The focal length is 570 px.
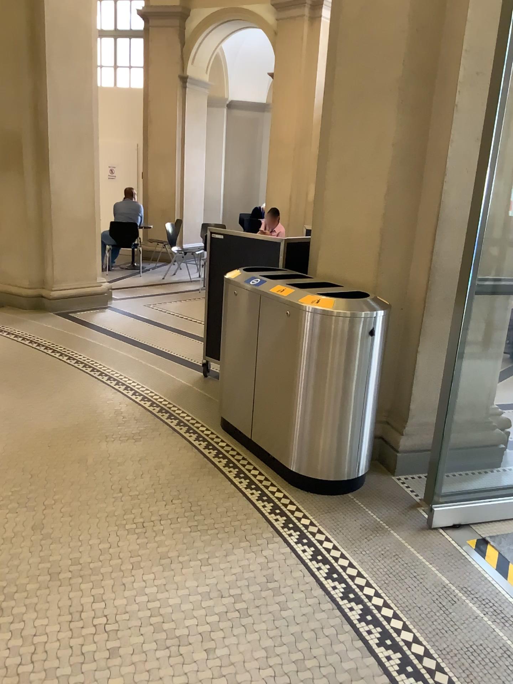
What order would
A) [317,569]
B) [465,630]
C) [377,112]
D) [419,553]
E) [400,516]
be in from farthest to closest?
[377,112], [400,516], [419,553], [317,569], [465,630]

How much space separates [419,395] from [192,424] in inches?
56.1

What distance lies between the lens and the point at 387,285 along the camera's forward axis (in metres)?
3.17

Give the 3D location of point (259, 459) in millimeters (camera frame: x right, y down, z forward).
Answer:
(9, 679, 3232)

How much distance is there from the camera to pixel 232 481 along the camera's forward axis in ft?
9.88

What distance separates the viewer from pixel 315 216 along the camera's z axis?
11.7ft

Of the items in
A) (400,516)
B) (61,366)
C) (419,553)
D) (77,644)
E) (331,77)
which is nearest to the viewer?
(77,644)

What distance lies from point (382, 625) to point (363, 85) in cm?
267

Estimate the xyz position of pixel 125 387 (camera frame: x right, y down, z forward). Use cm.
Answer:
(-98, 35, 423)

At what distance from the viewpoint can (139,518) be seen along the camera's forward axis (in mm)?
2635

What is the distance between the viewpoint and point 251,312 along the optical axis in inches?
123

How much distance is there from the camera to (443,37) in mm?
2816

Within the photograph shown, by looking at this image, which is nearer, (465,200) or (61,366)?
(465,200)

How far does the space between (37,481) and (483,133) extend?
2666 mm

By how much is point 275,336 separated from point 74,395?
179 centimetres

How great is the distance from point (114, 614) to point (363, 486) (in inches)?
57.8

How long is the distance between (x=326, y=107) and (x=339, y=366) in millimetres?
1591

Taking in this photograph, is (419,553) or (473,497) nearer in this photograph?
(419,553)

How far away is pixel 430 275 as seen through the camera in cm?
301

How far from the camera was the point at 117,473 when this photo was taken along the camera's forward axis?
3.02m

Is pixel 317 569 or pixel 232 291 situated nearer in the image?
pixel 317 569

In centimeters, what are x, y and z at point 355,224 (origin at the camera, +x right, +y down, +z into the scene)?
(56, -67, 329)

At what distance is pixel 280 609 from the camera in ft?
7.00
